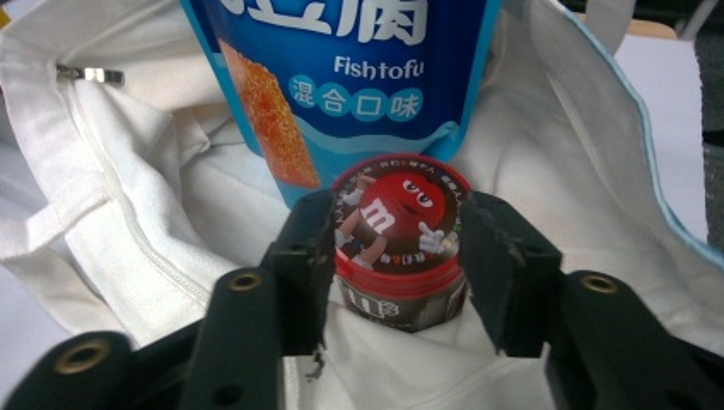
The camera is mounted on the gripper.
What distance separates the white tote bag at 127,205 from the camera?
17.1 cm
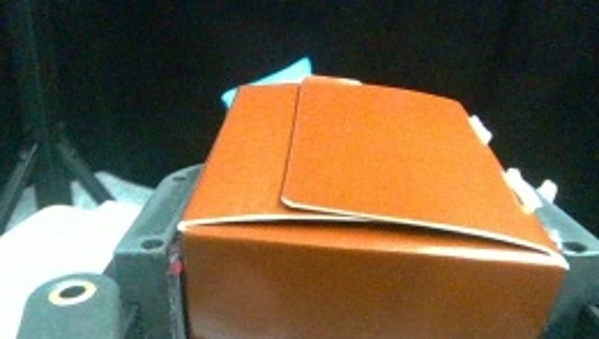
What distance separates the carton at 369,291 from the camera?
7.2 cm
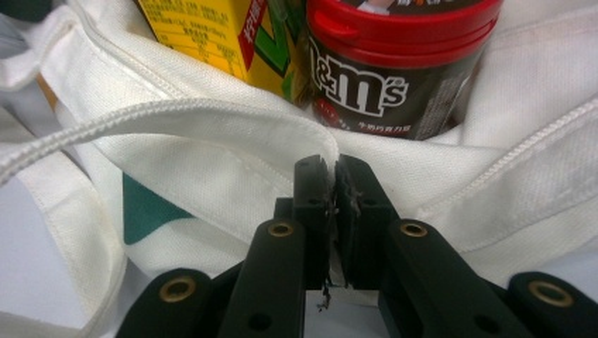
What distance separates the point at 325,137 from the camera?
9.1 cm
